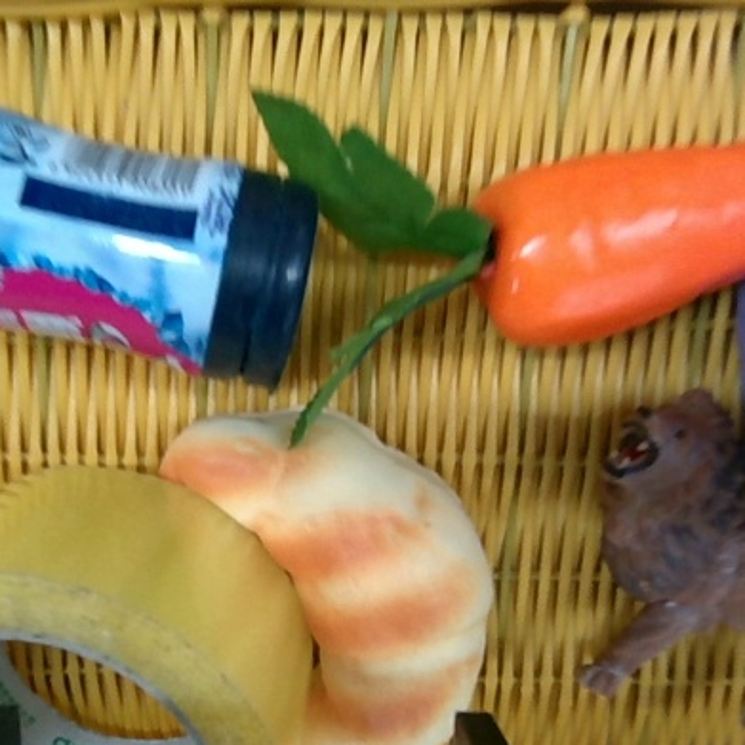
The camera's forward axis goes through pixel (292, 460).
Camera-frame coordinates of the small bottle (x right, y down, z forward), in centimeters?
(-3.5, -4.5, 14.7)

